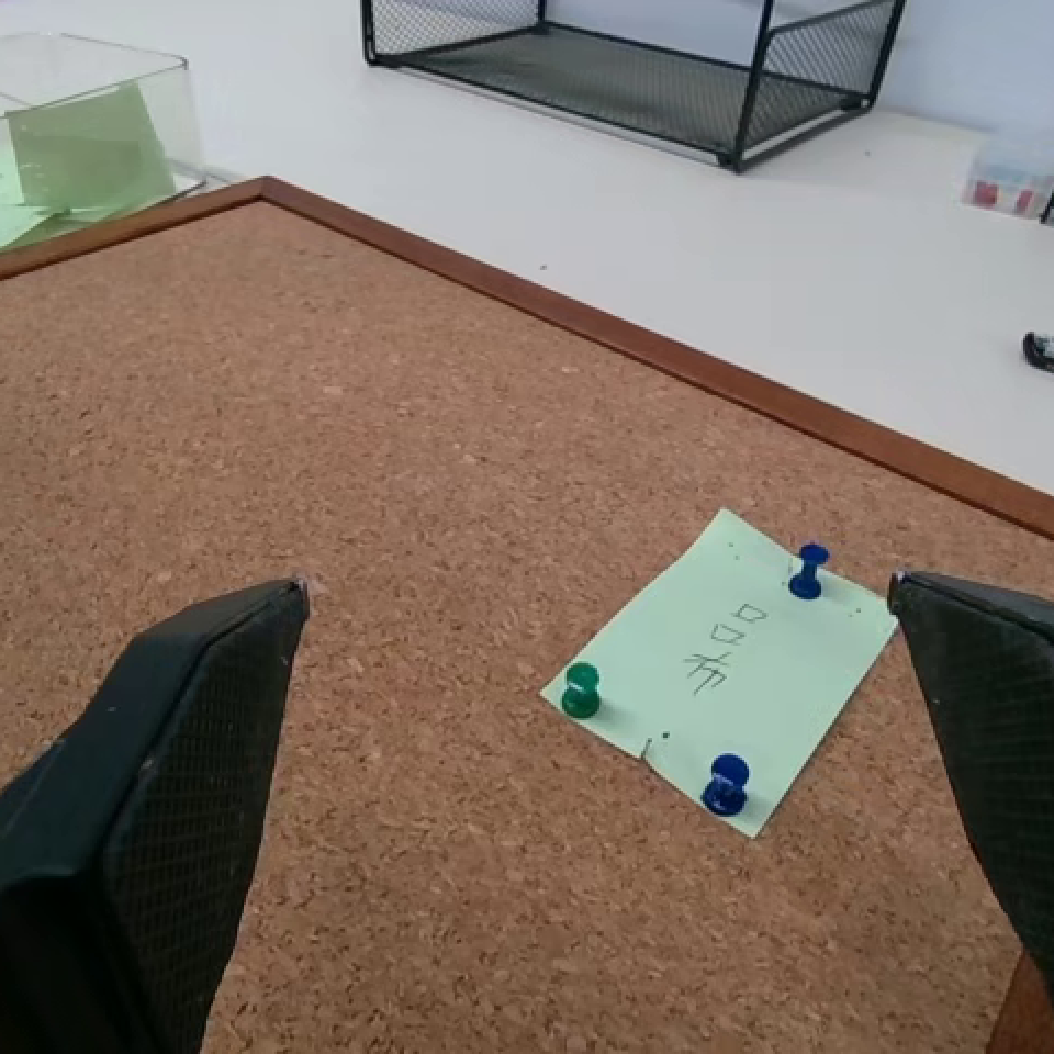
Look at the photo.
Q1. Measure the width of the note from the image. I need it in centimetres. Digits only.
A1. 5

